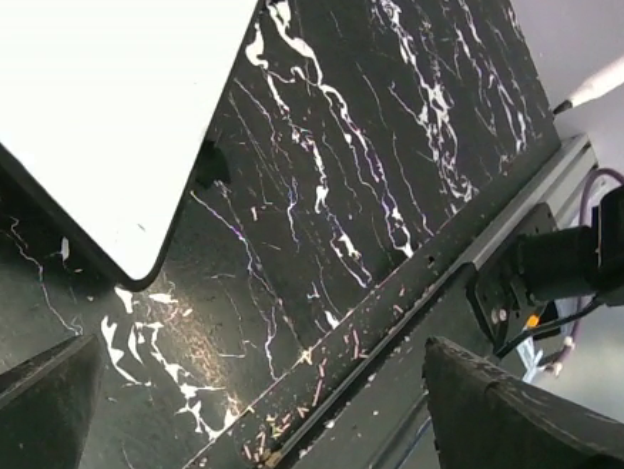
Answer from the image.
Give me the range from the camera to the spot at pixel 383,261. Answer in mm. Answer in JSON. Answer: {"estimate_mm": 411}
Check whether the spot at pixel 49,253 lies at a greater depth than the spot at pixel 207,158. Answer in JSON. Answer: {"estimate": false}
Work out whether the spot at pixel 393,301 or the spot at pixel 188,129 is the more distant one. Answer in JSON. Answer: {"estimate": "spot at pixel 393,301"}
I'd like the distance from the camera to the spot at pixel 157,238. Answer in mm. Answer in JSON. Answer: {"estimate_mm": 249}
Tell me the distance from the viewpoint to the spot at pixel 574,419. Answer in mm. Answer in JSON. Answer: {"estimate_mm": 92}
